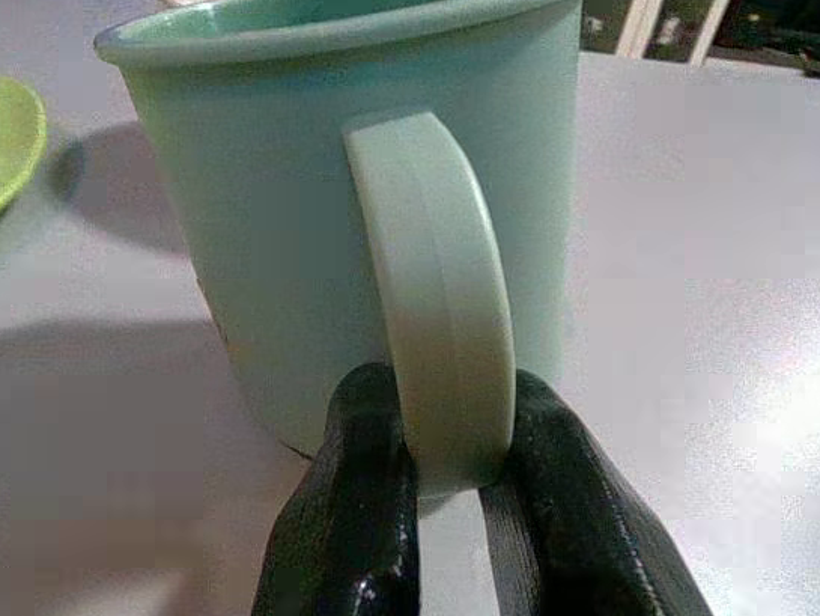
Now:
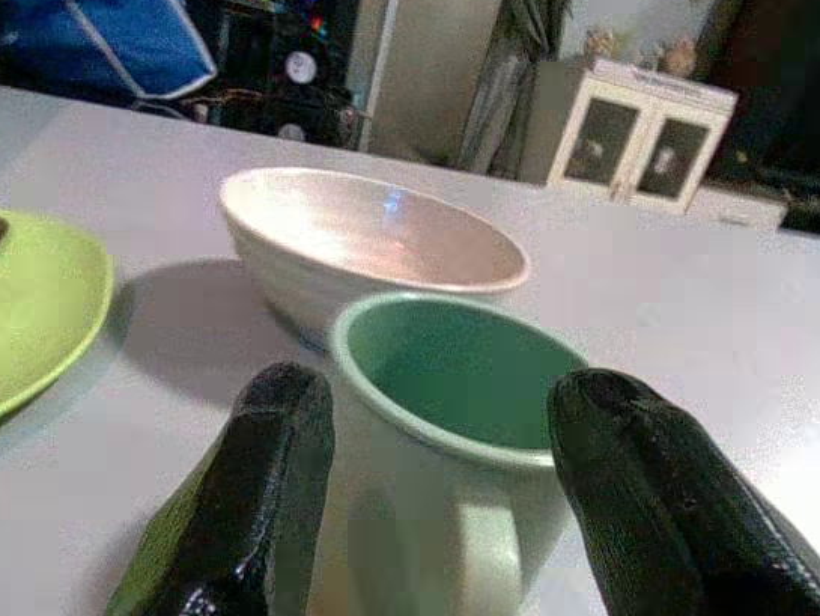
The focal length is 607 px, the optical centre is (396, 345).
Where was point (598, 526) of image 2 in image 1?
on the gripper
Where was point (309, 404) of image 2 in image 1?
on the gripper
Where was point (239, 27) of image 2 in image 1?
out of view
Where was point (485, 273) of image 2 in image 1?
hidden
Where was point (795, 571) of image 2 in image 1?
on the gripper
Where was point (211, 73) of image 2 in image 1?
out of view
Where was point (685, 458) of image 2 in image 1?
on the gripper
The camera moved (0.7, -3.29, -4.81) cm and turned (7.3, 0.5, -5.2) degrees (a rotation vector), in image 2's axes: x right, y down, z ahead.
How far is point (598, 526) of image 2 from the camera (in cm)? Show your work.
In image 1: it moves with the camera, so can't triangulate
Depth ≈ 8.4 cm
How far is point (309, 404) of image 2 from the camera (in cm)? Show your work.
In image 1: it moves with the camera, so can't triangulate
Depth ≈ 8.6 cm
